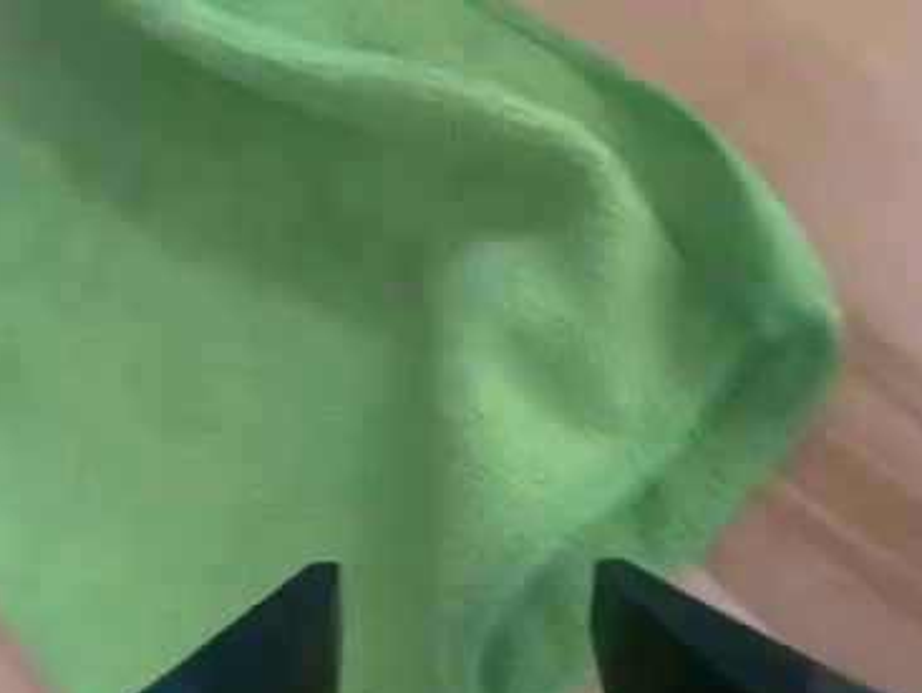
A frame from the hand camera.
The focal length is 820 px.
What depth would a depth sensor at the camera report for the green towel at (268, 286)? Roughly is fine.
19 cm.

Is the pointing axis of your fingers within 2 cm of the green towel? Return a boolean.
False

